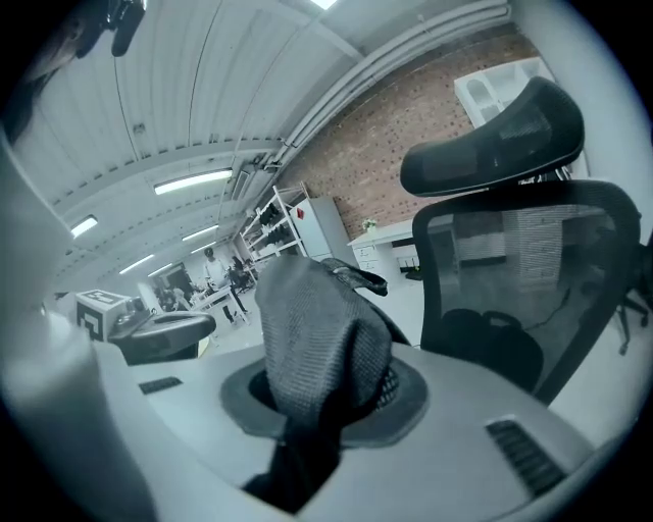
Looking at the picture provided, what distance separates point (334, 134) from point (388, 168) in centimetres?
95.6

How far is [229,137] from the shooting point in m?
1.629

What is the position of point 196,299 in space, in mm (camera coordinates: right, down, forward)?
(-2429, 754, 2325)

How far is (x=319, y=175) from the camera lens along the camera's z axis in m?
2.357

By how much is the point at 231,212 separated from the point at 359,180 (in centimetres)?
462.9

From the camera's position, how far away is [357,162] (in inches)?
73.23

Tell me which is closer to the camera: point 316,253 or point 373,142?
point 373,142

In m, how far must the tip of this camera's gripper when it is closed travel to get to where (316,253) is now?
2.250

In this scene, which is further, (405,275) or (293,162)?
(293,162)

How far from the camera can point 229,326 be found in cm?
276.0

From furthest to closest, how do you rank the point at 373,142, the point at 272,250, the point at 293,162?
the point at 272,250
the point at 293,162
the point at 373,142

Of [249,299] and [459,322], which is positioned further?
[249,299]

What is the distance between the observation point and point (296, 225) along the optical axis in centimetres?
235.6

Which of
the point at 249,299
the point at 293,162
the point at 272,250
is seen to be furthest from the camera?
the point at 249,299

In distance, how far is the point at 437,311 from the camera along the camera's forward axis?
0.392m

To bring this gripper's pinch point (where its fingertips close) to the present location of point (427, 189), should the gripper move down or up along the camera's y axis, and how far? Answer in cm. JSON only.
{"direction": "up", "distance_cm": 20.2}

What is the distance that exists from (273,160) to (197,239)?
14.545 ft

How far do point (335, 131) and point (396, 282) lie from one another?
7.474ft

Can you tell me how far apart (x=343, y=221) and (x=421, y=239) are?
2128 millimetres

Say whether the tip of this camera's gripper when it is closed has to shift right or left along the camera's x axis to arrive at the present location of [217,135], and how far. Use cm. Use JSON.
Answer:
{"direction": "left", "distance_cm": 145.5}

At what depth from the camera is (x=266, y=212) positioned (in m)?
2.639

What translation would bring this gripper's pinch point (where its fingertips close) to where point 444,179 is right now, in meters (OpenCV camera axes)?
(0.237, -0.208, 0.133)

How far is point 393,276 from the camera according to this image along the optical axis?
189.3 cm

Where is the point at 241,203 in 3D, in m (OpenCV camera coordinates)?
(-2.699, -1.759, 4.361)

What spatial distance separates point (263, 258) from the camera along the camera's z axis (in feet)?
13.349

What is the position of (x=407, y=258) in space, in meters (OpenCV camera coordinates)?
(1.071, -0.006, 1.903)

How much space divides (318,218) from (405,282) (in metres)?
1.432
